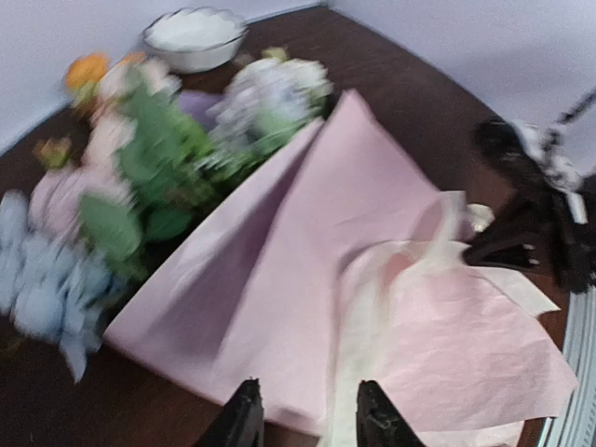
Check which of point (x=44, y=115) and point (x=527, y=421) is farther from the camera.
Point (x=44, y=115), it's more distant.
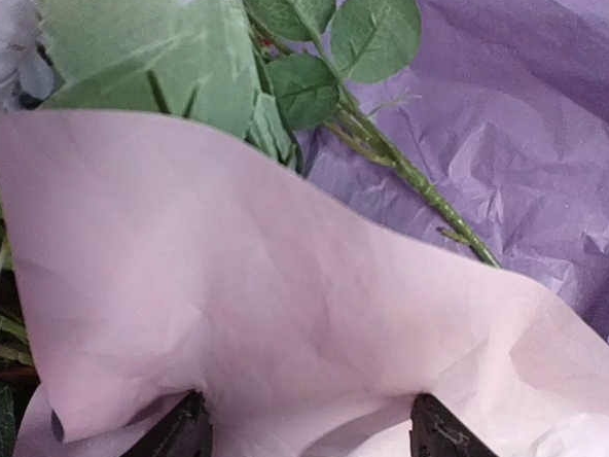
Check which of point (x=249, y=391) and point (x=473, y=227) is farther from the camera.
Point (x=473, y=227), it's more distant.
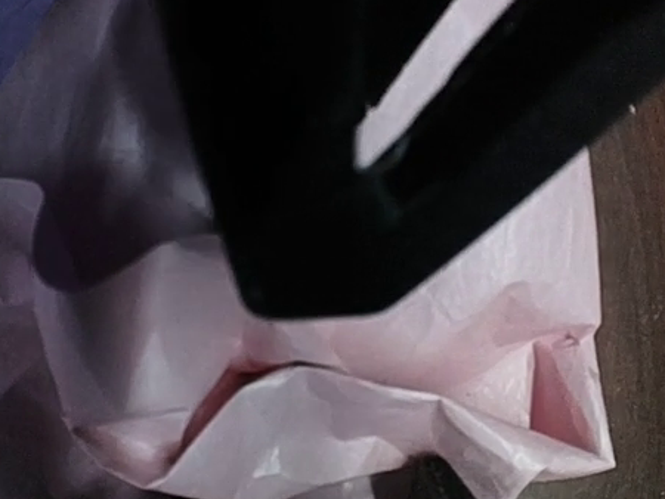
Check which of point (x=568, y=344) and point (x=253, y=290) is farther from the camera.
Point (x=568, y=344), it's more distant.
